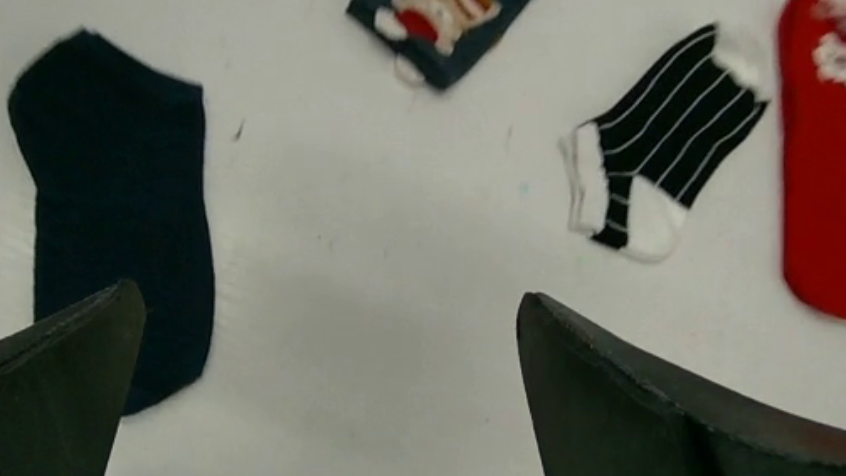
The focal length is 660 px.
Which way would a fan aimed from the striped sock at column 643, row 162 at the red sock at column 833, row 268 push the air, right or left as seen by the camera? right
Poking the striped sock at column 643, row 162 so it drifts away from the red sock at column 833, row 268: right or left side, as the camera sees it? right
